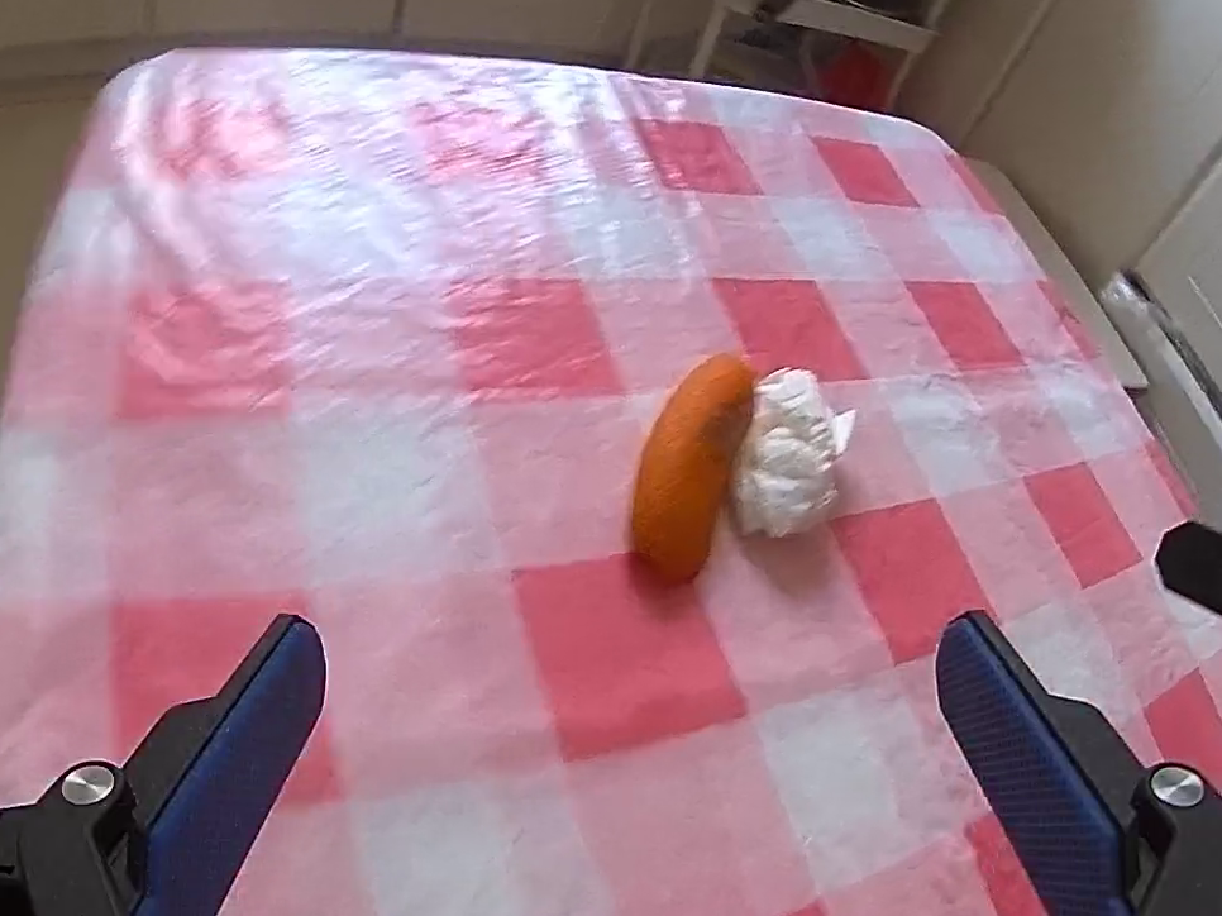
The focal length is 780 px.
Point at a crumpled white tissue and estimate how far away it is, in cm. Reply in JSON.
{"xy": [791, 453], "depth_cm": 24.4}
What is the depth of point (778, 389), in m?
0.268
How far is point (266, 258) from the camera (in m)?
0.253
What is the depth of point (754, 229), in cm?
35.1
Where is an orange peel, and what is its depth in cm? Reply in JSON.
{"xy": [687, 468], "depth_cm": 23.1}
